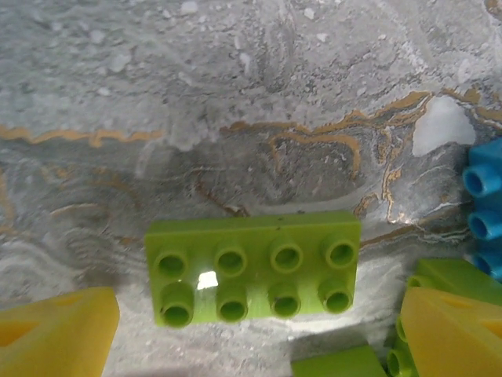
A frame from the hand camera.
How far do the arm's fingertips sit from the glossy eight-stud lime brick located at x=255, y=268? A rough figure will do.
12 millimetres.
